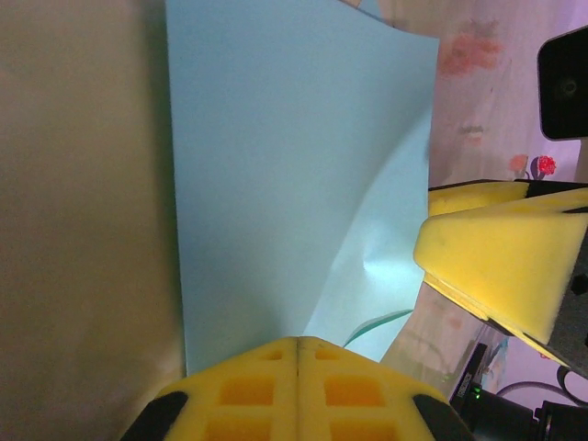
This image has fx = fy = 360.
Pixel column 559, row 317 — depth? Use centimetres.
about 9 centimetres
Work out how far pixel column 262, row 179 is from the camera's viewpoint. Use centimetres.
about 8 centimetres
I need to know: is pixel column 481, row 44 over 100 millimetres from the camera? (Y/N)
Y
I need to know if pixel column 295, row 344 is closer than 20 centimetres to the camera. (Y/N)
Y
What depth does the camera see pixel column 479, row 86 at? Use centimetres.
about 22 centimetres
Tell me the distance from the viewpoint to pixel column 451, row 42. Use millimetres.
about 163 millimetres
